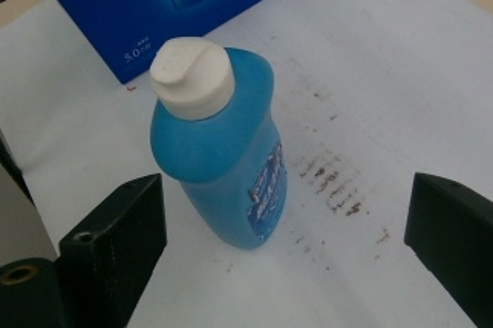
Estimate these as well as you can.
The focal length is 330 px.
**To reach the blue box near 127,20, which is stationary, would the white-capped blue bottle near 213,134 move closer to the camera or farther from the camera?
A. farther
B. closer**
A

**Does the white-capped blue bottle near 213,134 need to move down or up in the image so that it reaches the white screw cap near 192,71?
A. up
B. down**
A

**right or left: where does the blue box near 127,20 have to go to get to the white-capped blue bottle near 213,134?
A. left
B. right**
B

**Is the 7.2 cm finger gap wide enough to fit the white screw cap near 192,71?
A. No
B. Yes**
B

**In the camera image, is the white-capped blue bottle near 213,134 up or down from the blue box near 127,20?
A. up
B. down**
B

**would the white screw cap near 192,71 travel farther from the camera or closer to it on its way to the blue box near 127,20?
A. closer
B. farther**
B

